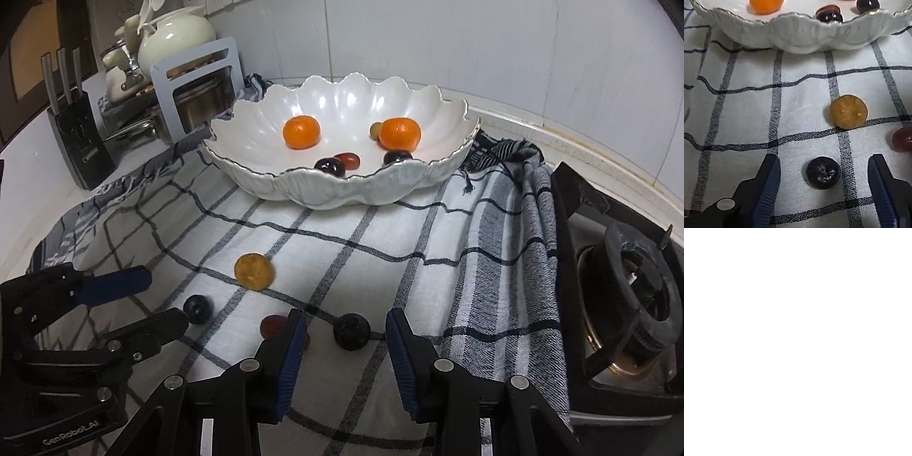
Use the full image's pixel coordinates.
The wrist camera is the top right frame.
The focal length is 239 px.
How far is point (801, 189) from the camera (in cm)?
14.8
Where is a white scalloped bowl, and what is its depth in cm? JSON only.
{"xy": [756, 31], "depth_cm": 18.2}
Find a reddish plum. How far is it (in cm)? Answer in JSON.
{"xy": [911, 138], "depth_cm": 16.2}
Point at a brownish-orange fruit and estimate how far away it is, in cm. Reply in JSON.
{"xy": [848, 111], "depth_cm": 16.9}
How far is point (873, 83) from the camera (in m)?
0.215
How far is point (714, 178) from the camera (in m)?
0.149
